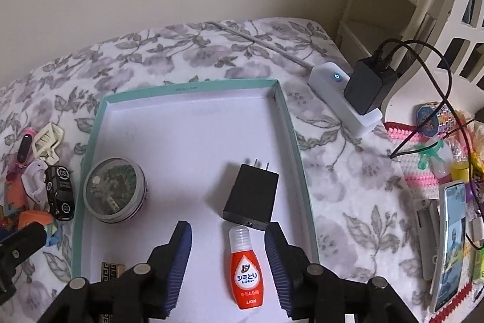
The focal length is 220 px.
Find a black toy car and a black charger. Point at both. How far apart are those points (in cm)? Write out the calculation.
Black toy car: at (59, 188), depth ~ 19.9 cm
Black charger: at (249, 206), depth ~ 19.0 cm
Offset in the image plane ~ 20.7 cm
Depth offset = 19.9 - 19.0 = 0.9 cm
Distance = sqrt(offset in the image plane**2 + depth offset**2) = sqrt(20.7**2 + 0.9**2) = 20.7 cm
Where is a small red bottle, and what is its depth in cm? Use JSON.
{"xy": [244, 267], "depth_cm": 17.5}
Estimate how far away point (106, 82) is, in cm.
30.8
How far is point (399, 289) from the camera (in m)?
0.171
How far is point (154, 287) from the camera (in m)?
0.070
